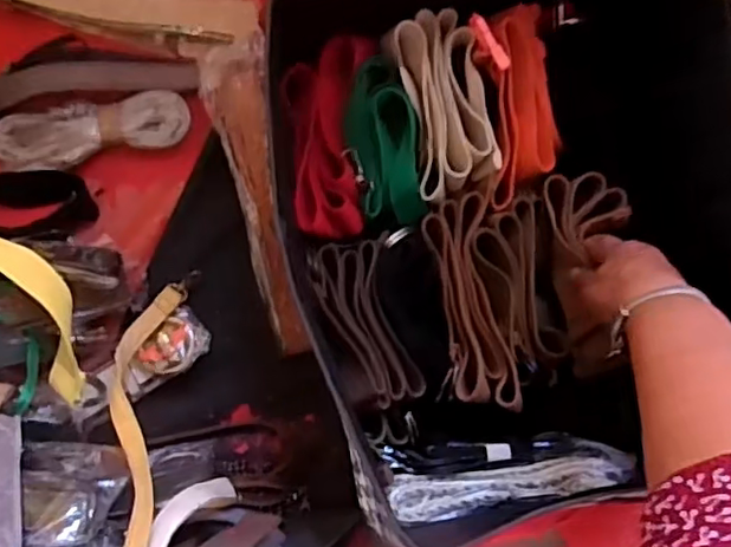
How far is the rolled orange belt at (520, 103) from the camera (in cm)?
57.6
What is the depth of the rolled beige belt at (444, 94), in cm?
58.0
